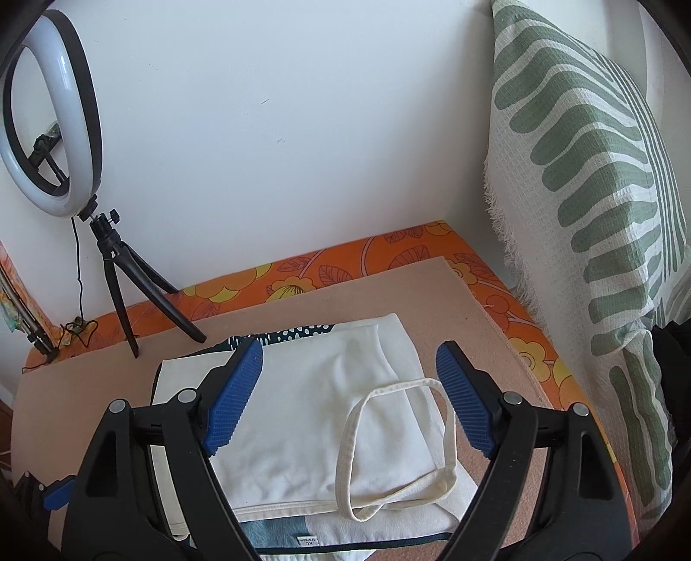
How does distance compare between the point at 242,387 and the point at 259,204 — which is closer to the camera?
the point at 242,387

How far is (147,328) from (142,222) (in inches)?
6.44

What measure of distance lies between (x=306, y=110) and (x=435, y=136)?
183 millimetres

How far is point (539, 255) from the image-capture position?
28.7 cm

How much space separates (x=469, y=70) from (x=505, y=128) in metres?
0.102

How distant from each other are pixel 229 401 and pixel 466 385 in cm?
8.0

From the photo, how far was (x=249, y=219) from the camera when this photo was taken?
13.55 inches

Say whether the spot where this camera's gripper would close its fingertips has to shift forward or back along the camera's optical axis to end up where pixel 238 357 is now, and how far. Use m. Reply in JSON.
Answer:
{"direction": "back", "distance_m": 0.037}

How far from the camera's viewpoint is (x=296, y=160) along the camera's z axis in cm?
31.0

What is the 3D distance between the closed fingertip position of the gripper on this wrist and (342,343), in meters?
0.089

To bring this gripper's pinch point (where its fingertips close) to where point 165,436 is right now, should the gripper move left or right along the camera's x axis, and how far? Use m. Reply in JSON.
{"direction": "left", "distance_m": 0.050}

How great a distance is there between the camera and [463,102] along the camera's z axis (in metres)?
0.298

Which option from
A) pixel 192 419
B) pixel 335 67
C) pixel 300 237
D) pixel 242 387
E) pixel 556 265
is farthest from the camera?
pixel 300 237

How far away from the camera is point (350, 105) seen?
10.93 inches

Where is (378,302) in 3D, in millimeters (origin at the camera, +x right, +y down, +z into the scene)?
(38, 37, 322)

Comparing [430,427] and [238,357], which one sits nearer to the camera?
[238,357]

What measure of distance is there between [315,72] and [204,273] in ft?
1.072

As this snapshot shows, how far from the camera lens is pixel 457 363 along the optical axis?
9.0cm

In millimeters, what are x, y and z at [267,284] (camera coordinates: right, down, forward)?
(-113, 18, 368)

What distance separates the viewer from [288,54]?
0.712 ft

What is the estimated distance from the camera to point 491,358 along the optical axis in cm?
24.6

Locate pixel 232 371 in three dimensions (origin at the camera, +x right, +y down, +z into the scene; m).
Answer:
(-0.040, 0.035, 0.083)

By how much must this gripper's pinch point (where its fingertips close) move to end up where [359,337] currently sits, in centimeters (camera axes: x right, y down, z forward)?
(1.0, 1.8, 8.8)

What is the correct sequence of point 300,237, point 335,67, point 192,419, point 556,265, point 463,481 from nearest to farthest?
point 192,419, point 463,481, point 335,67, point 556,265, point 300,237

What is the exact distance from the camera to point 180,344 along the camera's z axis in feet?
0.973

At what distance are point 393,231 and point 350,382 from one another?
290 mm

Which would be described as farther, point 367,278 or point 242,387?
point 367,278
